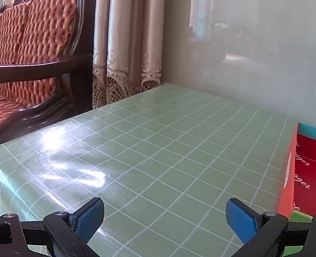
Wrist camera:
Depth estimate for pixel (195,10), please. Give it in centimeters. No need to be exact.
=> 62 cm
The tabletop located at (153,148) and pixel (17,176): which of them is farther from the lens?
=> the tabletop located at (153,148)
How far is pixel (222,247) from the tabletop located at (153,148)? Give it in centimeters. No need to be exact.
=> 19 cm
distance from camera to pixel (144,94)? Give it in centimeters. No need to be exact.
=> 57 cm
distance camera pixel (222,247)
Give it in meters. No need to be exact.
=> 0.19 m
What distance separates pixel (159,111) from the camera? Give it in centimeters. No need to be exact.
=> 48 cm
